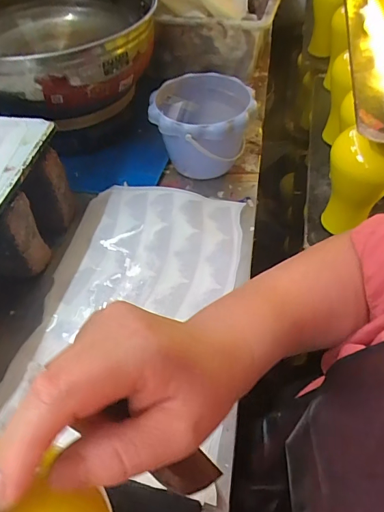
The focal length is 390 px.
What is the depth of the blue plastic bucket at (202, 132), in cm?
64.0
